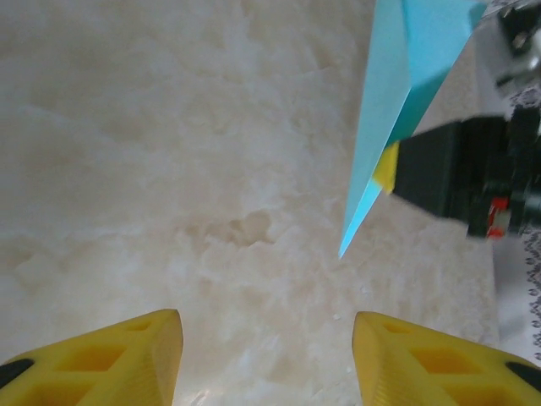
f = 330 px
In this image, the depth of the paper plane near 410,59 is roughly 8.2 inches.
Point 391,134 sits 8.8 inches from the camera.
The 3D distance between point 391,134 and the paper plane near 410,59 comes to 1.8 inches.
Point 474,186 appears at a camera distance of 7.3 inches.
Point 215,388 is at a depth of 8.8 inches.
